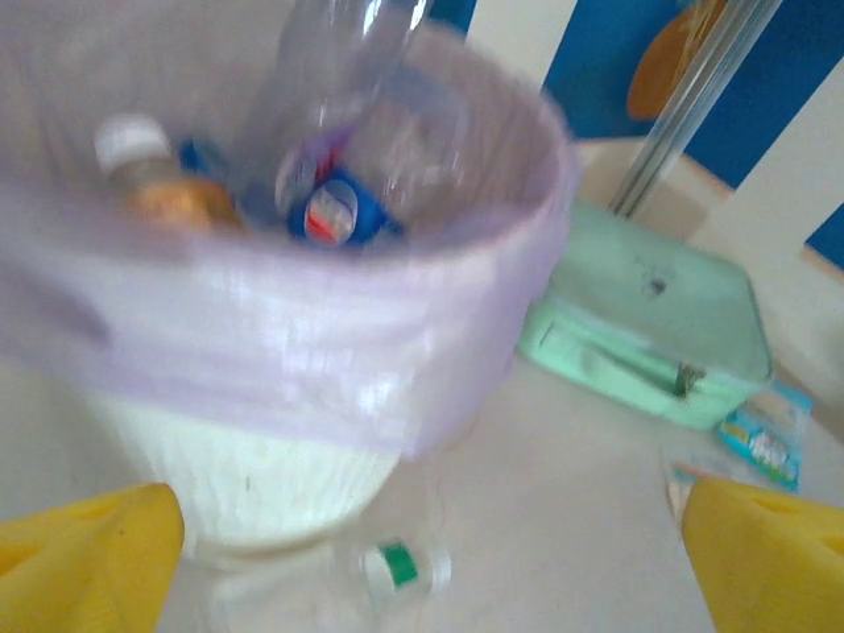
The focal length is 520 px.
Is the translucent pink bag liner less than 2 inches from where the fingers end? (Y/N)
N

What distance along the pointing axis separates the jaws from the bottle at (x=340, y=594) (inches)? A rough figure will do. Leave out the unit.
7

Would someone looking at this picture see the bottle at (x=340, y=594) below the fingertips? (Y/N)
Y

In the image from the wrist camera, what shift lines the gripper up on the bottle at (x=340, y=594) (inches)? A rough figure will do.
left: 2; down: 10

